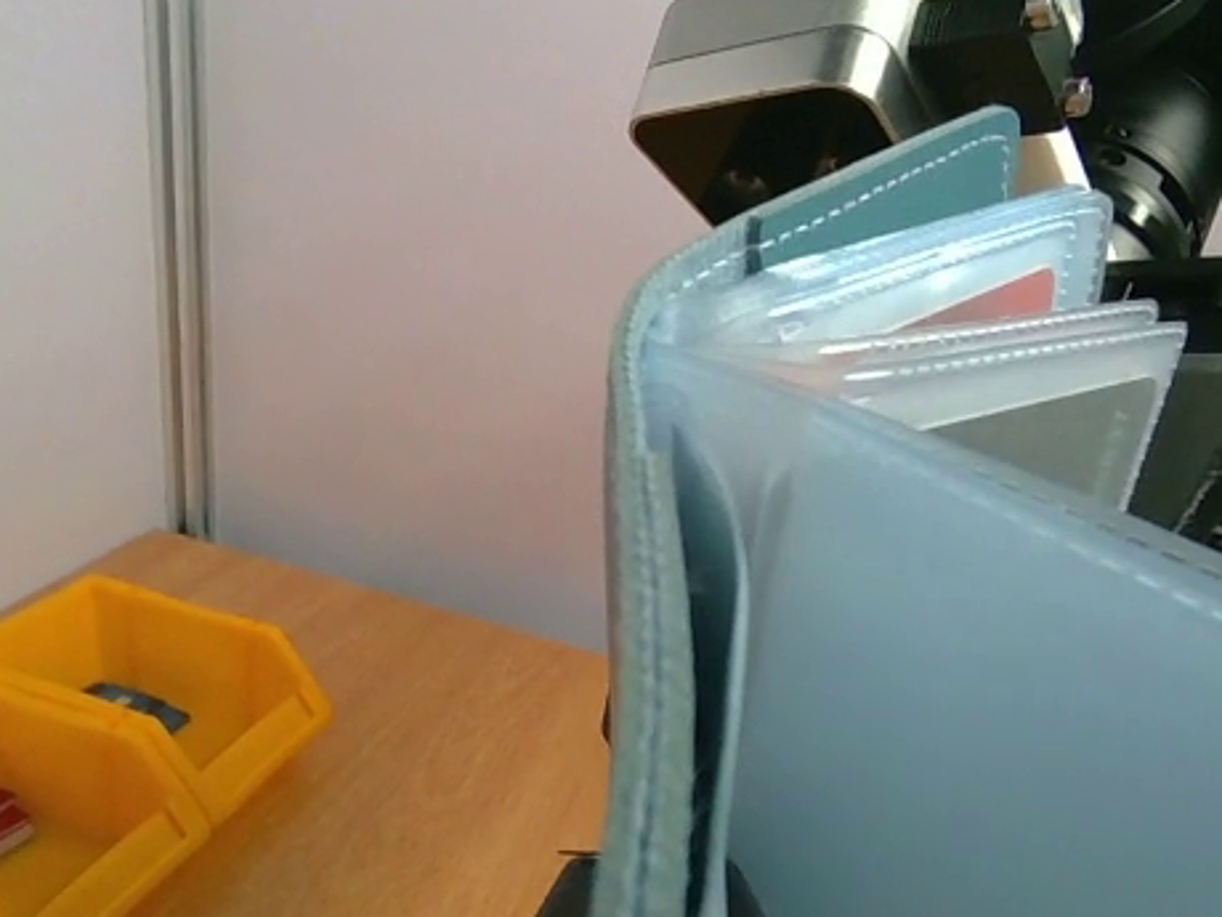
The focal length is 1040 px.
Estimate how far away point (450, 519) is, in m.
0.864
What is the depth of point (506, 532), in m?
0.855
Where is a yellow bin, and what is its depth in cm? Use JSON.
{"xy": [221, 668], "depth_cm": 65.7}
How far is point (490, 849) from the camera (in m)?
0.610
